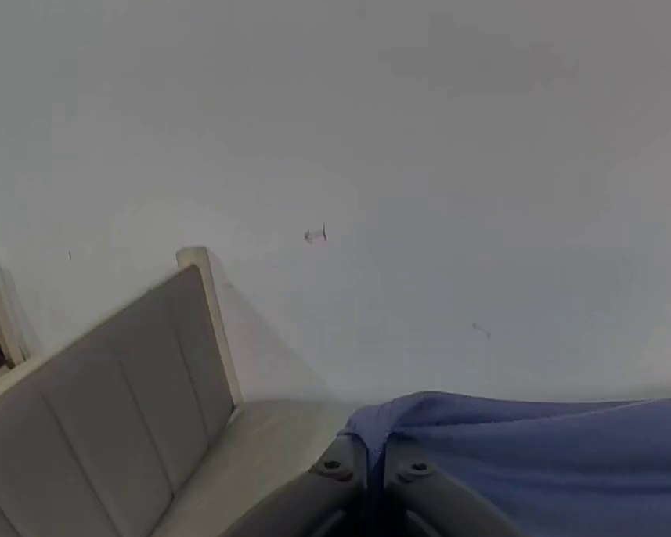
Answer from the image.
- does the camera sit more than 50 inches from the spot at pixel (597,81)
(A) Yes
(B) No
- (B)
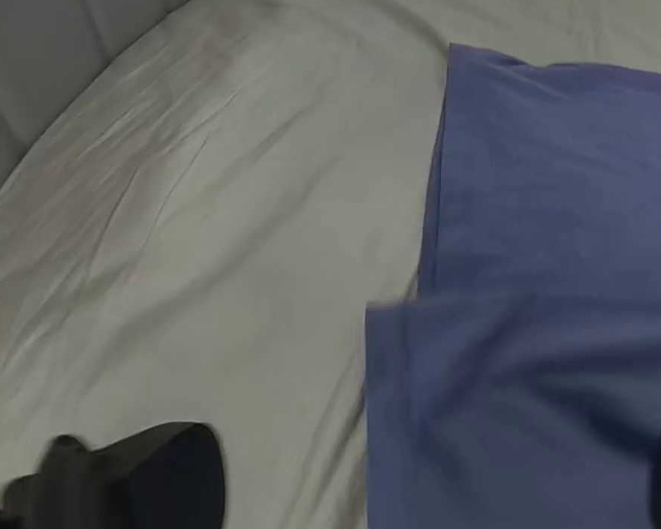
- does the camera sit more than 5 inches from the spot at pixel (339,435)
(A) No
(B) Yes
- (B)
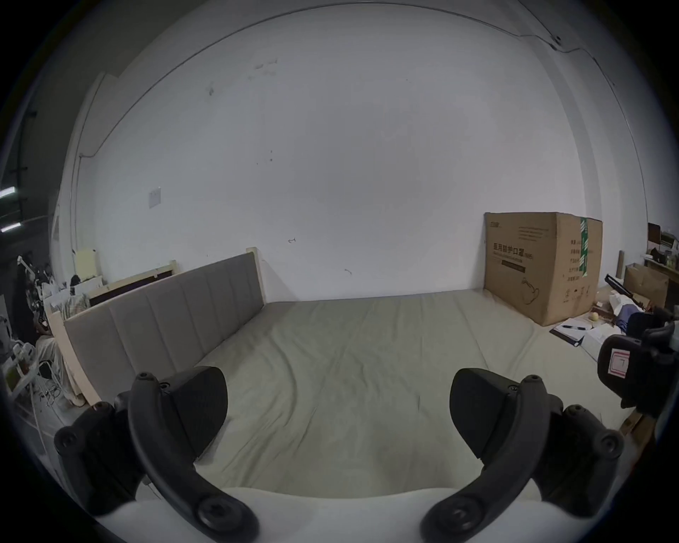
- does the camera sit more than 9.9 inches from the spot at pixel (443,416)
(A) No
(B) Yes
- (B)
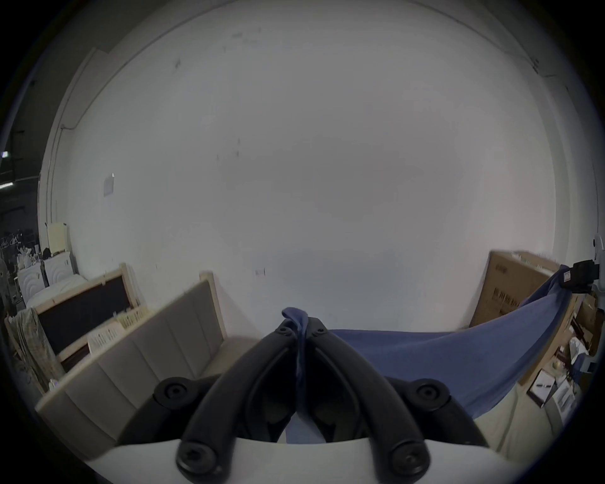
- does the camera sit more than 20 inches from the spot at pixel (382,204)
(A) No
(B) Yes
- (B)
